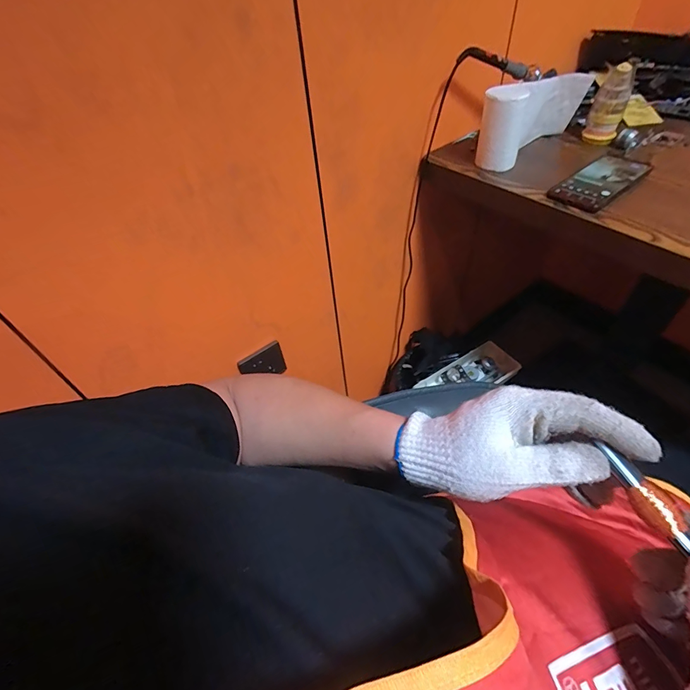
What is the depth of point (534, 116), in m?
0.582
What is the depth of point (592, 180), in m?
0.543
